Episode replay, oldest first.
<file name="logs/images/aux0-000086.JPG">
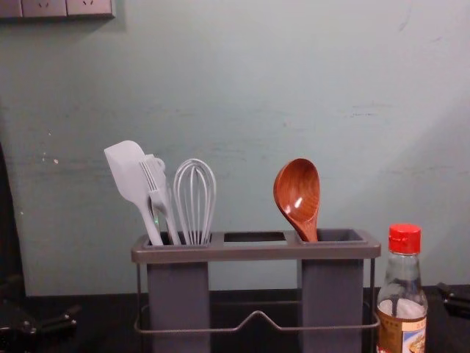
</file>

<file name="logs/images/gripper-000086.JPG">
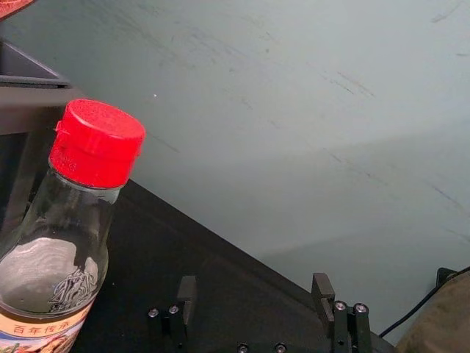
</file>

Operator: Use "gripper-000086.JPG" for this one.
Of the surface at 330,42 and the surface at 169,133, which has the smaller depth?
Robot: The closer one is the surface at 330,42.
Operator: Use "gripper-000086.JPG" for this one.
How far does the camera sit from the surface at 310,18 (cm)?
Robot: Estimated at 55.7 centimetres.
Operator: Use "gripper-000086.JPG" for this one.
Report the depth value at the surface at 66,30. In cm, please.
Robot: The surface at 66,30 sits about 66.3 centimetres away.
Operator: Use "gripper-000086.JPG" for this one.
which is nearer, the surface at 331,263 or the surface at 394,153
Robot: The surface at 394,153 sits closer.
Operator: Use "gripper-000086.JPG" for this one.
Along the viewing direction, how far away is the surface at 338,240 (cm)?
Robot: Depth: 67.8 centimetres.
